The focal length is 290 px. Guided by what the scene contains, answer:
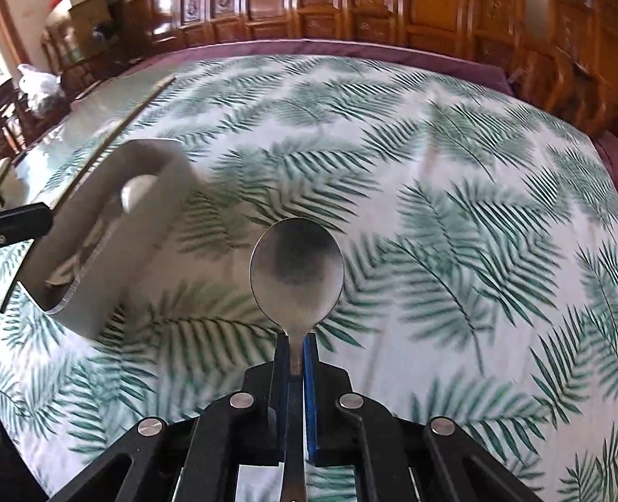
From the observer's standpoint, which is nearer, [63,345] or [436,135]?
[63,345]

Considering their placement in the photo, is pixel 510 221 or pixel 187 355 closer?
pixel 187 355

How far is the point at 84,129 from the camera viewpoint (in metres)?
0.50

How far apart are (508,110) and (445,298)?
1.344 feet

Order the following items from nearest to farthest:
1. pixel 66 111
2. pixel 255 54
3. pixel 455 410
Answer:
pixel 455 410 < pixel 255 54 < pixel 66 111

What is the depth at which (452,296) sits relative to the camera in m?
0.20

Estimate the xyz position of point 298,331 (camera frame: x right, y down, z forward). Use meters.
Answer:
(-0.004, 0.036, 0.129)

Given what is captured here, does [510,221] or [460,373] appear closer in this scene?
[460,373]

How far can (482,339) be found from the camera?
0.18 meters

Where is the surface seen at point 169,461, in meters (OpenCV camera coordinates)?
(-0.037, 0.055, 0.056)

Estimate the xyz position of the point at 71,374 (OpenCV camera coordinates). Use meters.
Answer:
(-0.212, 0.107, 0.181)

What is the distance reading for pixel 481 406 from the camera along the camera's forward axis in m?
0.15

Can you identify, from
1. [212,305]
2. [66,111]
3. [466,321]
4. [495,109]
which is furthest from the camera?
[66,111]

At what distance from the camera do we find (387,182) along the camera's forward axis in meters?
0.28

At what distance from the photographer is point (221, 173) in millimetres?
307

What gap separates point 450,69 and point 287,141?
78.1 centimetres

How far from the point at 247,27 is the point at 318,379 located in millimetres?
1504

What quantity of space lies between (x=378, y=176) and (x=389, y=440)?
0.26 m

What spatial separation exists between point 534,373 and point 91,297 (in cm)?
35.2

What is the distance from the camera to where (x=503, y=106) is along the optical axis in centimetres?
38.8

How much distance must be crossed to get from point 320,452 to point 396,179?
264mm

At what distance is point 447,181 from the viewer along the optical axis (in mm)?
276

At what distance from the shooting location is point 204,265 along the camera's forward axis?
238mm
